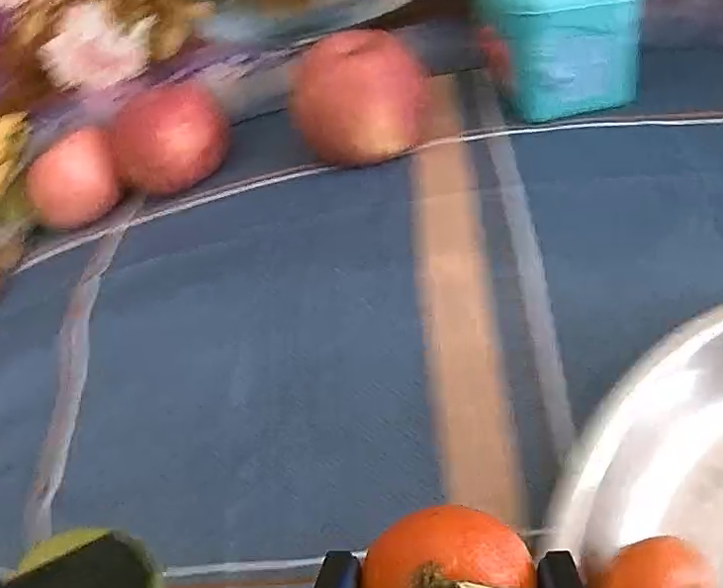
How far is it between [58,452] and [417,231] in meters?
0.209

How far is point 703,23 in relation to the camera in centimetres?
34.4

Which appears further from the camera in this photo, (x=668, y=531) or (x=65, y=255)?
(x=65, y=255)

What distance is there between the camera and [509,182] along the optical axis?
29.7 centimetres

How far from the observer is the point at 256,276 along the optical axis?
0.304m

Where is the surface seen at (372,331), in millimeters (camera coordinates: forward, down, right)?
(259, 16, 5)

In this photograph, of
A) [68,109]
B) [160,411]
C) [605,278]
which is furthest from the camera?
[68,109]

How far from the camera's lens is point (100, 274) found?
0.351m

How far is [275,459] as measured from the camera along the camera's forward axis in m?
0.235

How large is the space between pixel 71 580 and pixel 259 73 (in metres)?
0.361

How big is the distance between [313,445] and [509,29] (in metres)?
0.231

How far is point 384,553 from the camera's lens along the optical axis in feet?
0.348

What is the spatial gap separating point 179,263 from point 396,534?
0.256 metres

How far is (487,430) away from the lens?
21.6cm

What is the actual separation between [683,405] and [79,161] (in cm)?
37.4

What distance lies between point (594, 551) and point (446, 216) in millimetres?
175

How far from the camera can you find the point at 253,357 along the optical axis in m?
0.271

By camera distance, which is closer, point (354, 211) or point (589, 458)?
point (589, 458)

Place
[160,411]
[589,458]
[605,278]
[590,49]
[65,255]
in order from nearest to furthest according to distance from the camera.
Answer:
1. [589,458]
2. [605,278]
3. [160,411]
4. [590,49]
5. [65,255]

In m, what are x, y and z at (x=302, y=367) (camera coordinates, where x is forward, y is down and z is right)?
(0.259, 0.031, -0.026)

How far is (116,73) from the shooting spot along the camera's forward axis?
397 millimetres

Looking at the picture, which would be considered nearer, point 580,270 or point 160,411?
point 580,270

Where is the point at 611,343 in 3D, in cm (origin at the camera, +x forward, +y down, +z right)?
(22.3, 1.7, 9.8)
